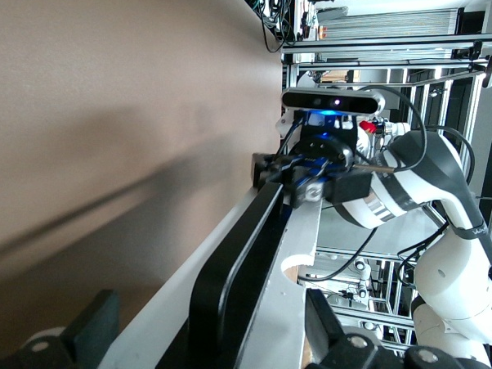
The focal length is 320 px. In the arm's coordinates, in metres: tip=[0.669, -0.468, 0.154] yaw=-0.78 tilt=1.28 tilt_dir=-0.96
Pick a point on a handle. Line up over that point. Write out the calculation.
Handle: at (247, 247)
Going straight down, the gripper lands at: (213, 296)
Gap right in the image ≈ 0.004 m
Gap up in the image ≈ 0.028 m
Image right, in the arm's axes = (cos(yaw), sin(yaw)) = (cos(-0.78), sin(-0.78)) = (0.711, -0.703)
Image up, in the arm's axes = (-sin(yaw), cos(yaw)) = (0.703, 0.711)
Move = gap right * image right + gap up * image up = 0.004 * (0.711, -0.703) + 0.028 * (0.703, 0.711) = (0.023, 0.017) m
Goal = tip + move = (0.669, -0.468) + (0.023, 0.017) = (0.692, -0.451) m
Distance to move = sqrt(0.023^2 + 0.017^2) = 0.029 m
Lined up before moving (within 0.02 m)? 0.029 >= 0.02, so no
